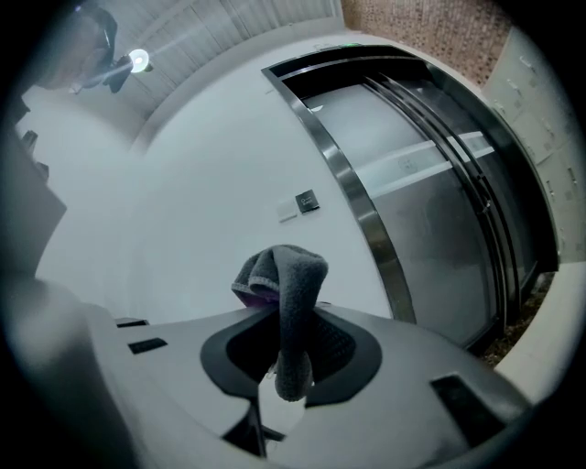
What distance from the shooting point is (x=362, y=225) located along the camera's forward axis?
0.477m

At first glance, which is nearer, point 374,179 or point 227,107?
point 374,179

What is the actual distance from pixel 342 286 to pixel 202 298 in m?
0.741

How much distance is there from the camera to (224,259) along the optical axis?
2.131 feet

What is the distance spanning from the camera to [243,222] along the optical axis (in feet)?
2.165

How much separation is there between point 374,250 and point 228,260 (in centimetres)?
64.6

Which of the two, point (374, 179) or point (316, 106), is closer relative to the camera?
point (374, 179)

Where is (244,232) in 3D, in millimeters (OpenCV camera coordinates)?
(-246, 14, 646)

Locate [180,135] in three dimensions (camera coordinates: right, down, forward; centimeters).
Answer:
(-148.4, -122.8, 128.2)

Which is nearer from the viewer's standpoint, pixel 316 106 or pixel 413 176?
pixel 413 176

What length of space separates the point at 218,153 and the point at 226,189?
0.376m

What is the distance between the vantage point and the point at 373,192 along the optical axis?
2.277ft

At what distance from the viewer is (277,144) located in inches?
27.87

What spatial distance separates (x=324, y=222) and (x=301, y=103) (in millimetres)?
794

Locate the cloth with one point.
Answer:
[286,291]

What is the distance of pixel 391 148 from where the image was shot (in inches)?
27.72

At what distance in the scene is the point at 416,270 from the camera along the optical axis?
1.823 feet

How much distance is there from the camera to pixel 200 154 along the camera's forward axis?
94.9 centimetres
